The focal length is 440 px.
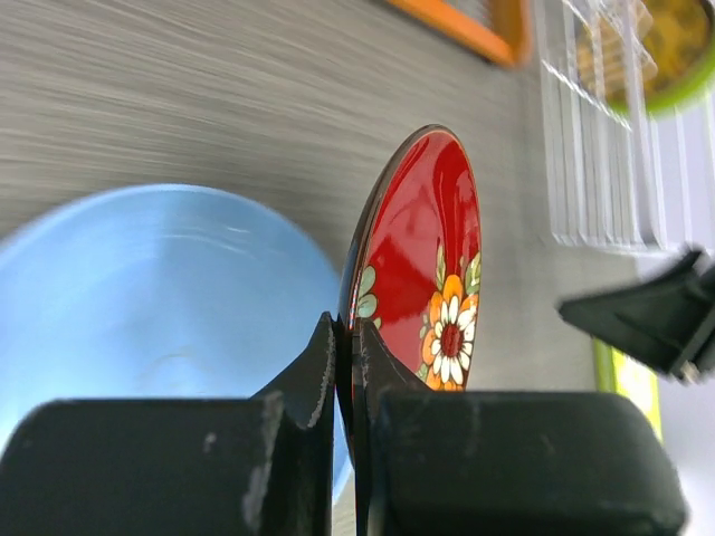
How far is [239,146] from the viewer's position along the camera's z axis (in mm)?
254

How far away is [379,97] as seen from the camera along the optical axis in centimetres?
33.4

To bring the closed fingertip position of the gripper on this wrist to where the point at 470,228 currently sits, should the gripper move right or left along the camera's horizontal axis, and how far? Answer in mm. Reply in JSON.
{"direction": "right", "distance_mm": 63}

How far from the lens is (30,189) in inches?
7.36

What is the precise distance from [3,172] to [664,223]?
0.877m

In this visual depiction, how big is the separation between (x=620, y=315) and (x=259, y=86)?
296mm

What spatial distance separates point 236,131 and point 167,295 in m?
0.103

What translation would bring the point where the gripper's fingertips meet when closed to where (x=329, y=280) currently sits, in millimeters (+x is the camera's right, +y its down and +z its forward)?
(-15, -12, 121)

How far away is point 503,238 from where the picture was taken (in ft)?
1.420

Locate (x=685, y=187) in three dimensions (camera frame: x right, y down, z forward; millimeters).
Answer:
(544, -139, 721)

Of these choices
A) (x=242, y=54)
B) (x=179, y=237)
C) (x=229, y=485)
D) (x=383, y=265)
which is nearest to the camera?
(x=229, y=485)

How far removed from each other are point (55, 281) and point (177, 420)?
0.180 meters

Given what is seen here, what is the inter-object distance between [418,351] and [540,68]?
446mm

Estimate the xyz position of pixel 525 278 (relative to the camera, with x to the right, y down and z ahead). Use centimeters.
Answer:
(17.4, 0.9, 45.6)

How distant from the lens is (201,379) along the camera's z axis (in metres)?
0.224

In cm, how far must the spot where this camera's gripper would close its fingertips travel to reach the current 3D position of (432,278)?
8.3

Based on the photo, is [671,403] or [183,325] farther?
[671,403]

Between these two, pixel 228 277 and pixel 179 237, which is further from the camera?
pixel 228 277

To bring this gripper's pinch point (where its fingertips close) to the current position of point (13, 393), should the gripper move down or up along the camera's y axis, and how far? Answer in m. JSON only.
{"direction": "down", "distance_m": 0.030}

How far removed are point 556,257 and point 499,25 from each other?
0.257 m

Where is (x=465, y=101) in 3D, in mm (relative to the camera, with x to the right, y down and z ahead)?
(100, -159, 409)

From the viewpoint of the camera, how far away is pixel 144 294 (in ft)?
0.687

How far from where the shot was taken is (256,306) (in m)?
0.249

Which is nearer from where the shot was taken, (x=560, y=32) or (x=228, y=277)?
(x=228, y=277)

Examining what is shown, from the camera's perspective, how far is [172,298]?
0.218 m

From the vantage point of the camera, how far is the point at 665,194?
0.743m

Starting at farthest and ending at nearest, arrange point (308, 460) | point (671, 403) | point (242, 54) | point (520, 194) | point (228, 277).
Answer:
point (671, 403)
point (520, 194)
point (242, 54)
point (228, 277)
point (308, 460)
